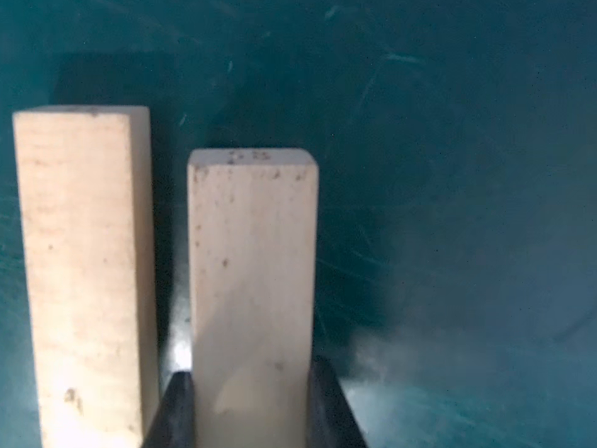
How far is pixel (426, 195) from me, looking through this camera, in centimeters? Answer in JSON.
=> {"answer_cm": 9.8}
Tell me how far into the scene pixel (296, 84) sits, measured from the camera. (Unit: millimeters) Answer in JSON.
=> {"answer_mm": 89}
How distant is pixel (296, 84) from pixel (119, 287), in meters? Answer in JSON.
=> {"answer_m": 0.055}
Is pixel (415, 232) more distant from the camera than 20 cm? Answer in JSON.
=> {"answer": false}
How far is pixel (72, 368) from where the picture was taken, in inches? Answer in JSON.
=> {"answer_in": 3.6}
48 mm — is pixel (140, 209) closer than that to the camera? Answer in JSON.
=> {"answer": false}
